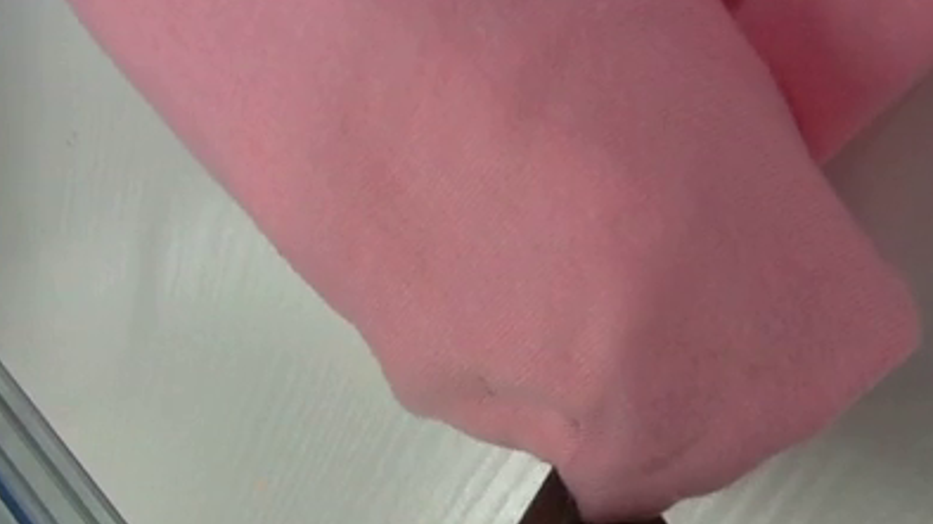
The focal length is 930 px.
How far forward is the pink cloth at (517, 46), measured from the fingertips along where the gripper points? 0.018 m.
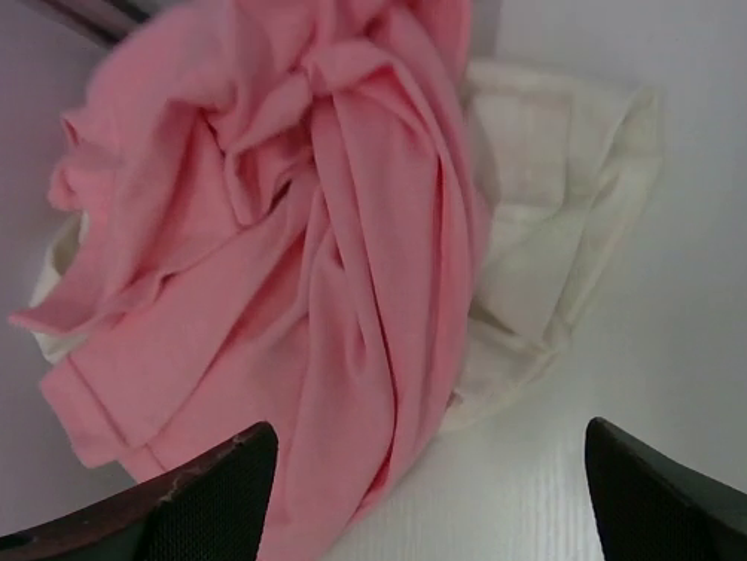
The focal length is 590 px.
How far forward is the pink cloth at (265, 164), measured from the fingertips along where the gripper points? 0.146 m.
